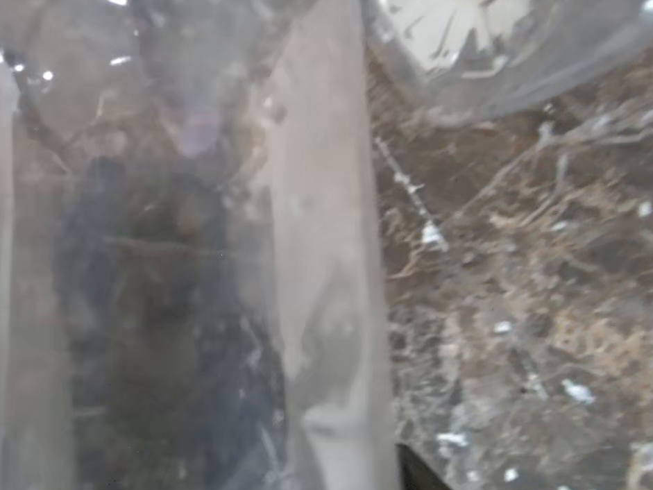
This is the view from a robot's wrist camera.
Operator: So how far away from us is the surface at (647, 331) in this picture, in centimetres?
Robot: 17.2
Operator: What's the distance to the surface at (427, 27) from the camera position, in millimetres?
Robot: 120
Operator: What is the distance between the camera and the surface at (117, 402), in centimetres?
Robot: 10.2
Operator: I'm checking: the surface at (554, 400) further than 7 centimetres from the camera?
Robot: Yes
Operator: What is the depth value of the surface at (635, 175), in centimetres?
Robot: 17.3
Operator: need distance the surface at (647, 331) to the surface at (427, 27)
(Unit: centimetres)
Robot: 11.0
